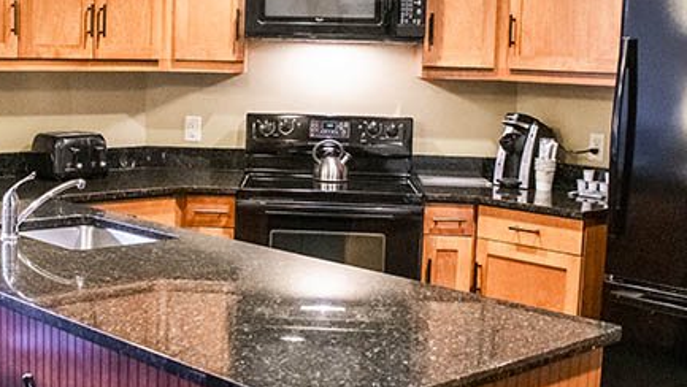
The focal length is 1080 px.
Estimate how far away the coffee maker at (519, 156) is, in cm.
474.6
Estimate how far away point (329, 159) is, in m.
4.797
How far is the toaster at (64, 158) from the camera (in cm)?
464.5
